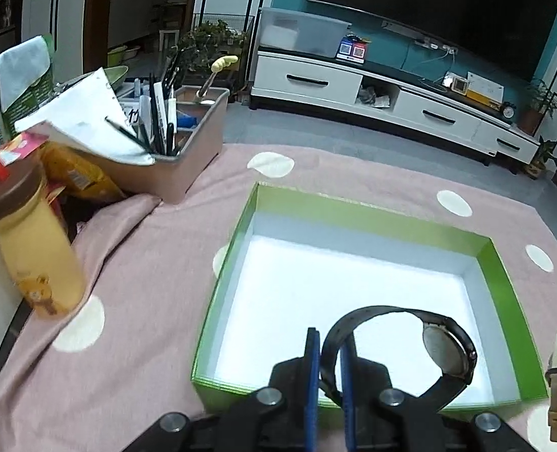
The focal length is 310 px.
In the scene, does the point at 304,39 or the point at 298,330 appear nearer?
the point at 298,330

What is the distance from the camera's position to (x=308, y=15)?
1408mm

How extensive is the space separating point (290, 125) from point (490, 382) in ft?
5.42

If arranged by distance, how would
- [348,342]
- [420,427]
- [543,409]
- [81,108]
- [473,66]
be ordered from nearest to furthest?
[420,427]
[348,342]
[543,409]
[81,108]
[473,66]

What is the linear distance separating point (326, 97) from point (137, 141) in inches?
62.58

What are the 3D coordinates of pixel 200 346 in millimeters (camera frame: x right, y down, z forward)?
(-50, 71, 177)

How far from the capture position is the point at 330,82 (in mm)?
1643

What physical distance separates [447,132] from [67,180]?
204.1 cm

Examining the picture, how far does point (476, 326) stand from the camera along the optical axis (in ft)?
0.95

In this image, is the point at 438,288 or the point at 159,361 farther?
the point at 438,288

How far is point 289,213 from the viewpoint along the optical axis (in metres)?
0.33

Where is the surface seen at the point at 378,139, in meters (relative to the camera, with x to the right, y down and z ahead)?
(0.583, -0.532, 1.769)

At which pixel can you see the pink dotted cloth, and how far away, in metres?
(135,290), 0.283 metres

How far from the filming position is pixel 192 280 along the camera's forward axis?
0.994 ft

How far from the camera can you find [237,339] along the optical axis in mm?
259

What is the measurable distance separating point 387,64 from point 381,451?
2.21 meters

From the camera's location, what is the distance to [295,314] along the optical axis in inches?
11.28

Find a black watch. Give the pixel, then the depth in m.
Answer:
(448, 351), 0.119 m

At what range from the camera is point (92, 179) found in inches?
12.22
